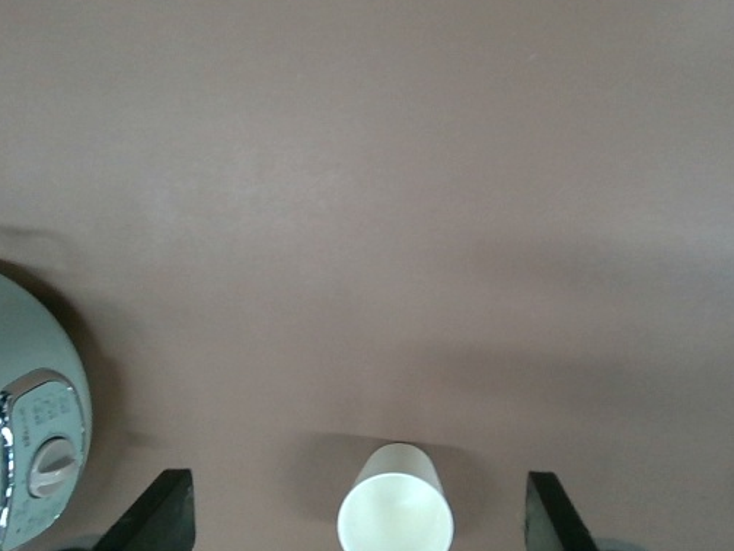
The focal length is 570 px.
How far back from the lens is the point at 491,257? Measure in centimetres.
43.5 cm
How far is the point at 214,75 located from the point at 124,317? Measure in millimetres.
205 mm
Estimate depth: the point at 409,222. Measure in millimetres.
439 mm
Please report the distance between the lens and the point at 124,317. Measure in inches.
18.3 in
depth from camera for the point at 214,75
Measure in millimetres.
443 mm
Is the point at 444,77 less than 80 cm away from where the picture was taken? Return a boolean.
True
